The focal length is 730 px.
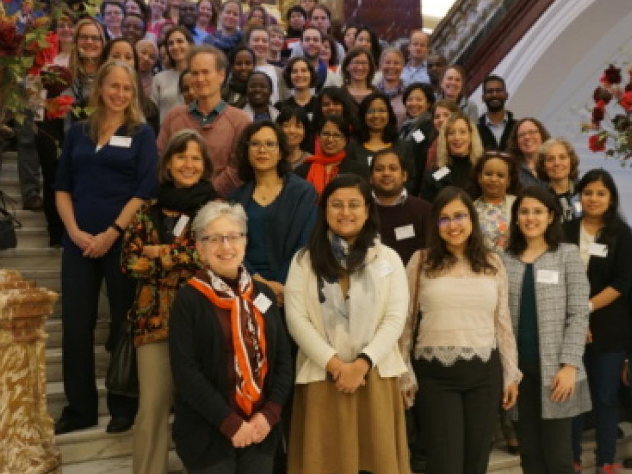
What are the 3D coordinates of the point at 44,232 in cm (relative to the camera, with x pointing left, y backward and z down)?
(166, -467, -3)

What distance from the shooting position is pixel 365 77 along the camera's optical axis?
201 inches

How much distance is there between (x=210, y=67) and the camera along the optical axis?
12.2 feet

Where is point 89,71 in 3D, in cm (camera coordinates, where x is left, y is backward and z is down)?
(140, -473, -103)

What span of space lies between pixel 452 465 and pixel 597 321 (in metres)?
1.22

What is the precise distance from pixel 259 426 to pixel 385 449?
500 millimetres

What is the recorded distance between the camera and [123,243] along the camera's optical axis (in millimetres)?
3128

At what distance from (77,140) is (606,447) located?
2964 mm

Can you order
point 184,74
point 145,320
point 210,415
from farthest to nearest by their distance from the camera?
point 184,74, point 145,320, point 210,415

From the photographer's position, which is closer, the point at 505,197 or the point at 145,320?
the point at 145,320

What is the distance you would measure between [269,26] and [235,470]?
500cm

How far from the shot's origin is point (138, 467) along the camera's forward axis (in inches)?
113

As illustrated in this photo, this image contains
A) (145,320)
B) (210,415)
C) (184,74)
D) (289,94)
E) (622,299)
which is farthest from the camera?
(289,94)

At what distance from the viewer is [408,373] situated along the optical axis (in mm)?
2798

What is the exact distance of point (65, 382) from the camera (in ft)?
11.0

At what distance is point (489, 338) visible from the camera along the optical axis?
282cm

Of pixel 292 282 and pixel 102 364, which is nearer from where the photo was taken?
pixel 292 282

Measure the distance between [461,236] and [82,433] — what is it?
1.87 m

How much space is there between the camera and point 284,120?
3897mm

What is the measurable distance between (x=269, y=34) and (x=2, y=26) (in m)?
3.89

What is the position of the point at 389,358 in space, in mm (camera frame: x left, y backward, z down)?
(-277, -2689, 453)

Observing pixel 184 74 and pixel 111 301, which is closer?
pixel 111 301

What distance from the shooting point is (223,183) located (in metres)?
3.63
